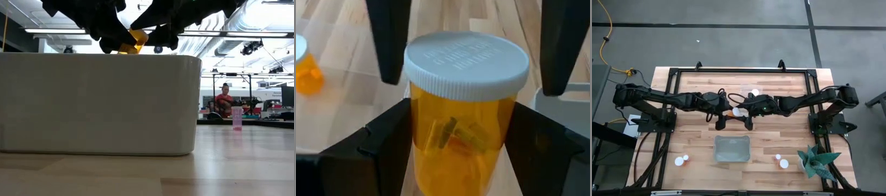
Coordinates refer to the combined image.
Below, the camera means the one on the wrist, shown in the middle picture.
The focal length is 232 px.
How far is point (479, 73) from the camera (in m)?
0.073
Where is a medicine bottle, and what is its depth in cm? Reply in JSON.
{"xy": [463, 103], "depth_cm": 7.4}
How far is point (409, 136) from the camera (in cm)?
9.3
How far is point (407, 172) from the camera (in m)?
0.248
